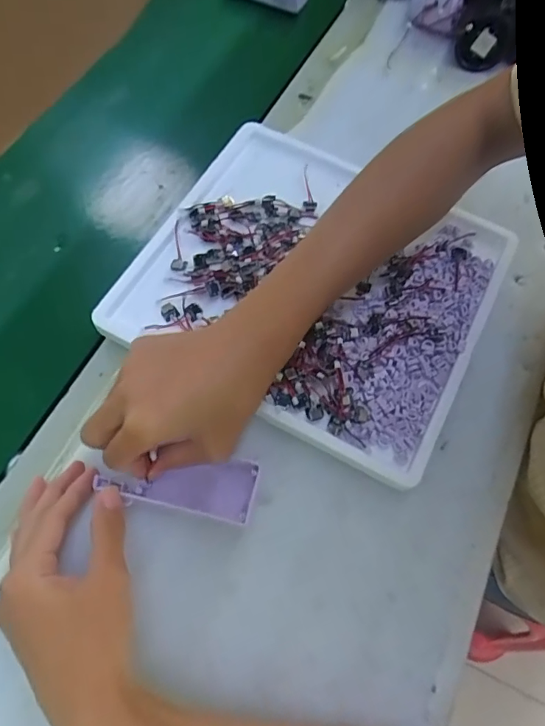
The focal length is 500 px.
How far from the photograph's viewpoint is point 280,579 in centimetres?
33.2

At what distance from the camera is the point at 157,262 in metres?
0.408

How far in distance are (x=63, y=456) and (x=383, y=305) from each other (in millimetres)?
269

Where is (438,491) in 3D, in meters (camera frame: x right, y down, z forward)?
(0.118, 0.092, 0.353)

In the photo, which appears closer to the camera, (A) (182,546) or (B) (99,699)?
(B) (99,699)

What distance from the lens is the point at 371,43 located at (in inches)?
21.92

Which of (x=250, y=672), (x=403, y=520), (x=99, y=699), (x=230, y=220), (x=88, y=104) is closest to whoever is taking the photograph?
(x=99, y=699)

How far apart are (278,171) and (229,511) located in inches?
11.93

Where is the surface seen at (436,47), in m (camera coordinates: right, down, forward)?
(0.181, -0.349, 0.550)

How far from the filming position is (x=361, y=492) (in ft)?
1.167

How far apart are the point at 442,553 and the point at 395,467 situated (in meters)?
0.064

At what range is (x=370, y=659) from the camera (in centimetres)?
30.7

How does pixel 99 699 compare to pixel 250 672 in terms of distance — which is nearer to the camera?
pixel 99 699

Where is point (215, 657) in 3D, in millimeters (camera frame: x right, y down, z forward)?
(-36, 184, 309)

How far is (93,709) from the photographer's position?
0.773 ft

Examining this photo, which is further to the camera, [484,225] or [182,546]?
[484,225]

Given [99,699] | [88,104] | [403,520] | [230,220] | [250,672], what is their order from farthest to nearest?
[88,104] → [230,220] → [403,520] → [250,672] → [99,699]

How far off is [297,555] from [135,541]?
0.360ft

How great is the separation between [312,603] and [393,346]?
190 millimetres

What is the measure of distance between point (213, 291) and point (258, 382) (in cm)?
12.0

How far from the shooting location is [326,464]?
0.361 metres

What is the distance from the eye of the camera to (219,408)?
28.8 centimetres

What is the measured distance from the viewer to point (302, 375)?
0.363m
